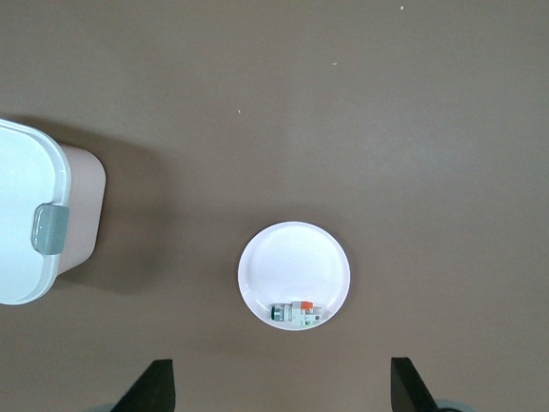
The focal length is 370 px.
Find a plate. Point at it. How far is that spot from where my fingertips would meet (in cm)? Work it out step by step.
Where the fingertips would meet: pixel (282, 363), depth ≈ 16.4 cm
Plate: pixel (292, 262), depth ≈ 61.9 cm
Forward = object depth - fingertip depth = 61.9 - 16.4 = 45.5 cm
Right of the fingertips ≈ -1.2 cm
Down from the fingertips ≈ -0.6 cm
Straight-line distance = sqrt(forward^2 + right^2 + down^2) = sqrt(45.5^2 + (-1.2)^2 + (-0.6)^2) = 45.5 cm
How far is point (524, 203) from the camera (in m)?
0.59
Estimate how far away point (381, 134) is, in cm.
58.8
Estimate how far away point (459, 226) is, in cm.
60.4
